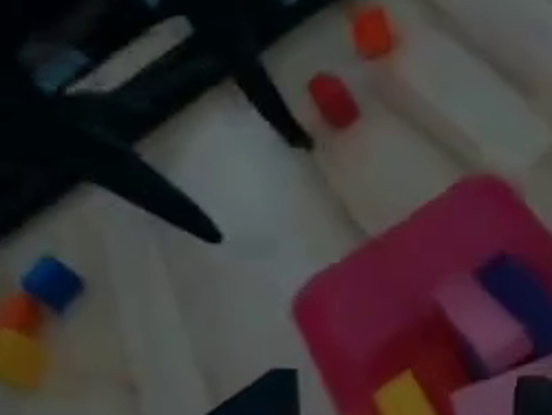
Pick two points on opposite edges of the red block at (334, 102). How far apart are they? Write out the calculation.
Actual size ~ 4.2 cm
Edges: (317, 76), (349, 124)
Size in the image = sqrt((349 - 317)**2 + (124 - 76)**2) = 58 px
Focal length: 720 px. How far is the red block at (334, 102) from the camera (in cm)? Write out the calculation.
Depth = focal length * actual size / size in the image = 720 * 4.2 / 58 = 52.1 cm
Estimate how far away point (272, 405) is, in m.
0.091
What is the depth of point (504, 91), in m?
0.492
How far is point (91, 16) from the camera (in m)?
0.225
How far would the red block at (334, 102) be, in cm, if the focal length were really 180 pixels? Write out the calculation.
Depth = focal length * actual size / size in the image = 180 * 4.2 / 58 = 13.0 cm
